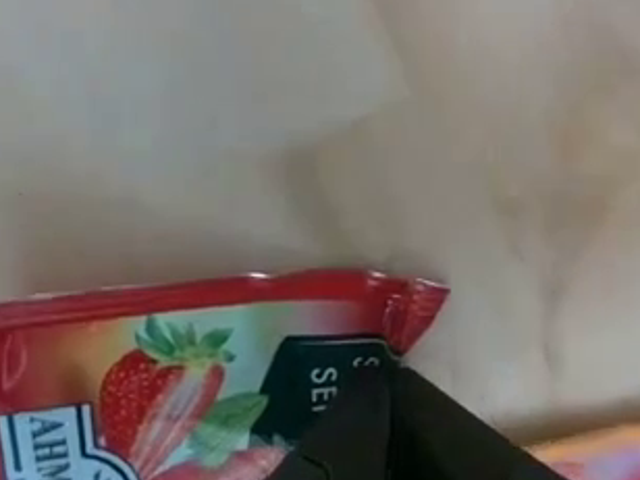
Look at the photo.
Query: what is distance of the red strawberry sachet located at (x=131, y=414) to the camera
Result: Roughly 90mm from the viewpoint.
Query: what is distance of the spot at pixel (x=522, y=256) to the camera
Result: Roughly 87mm from the viewpoint.
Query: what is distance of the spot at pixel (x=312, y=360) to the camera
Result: Roughly 91mm from the viewpoint.
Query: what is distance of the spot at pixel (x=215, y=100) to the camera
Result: Roughly 72mm from the viewpoint.
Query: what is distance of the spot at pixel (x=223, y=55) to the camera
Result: Roughly 70mm from the viewpoint.
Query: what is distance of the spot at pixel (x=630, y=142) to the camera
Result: Roughly 81mm from the viewpoint.
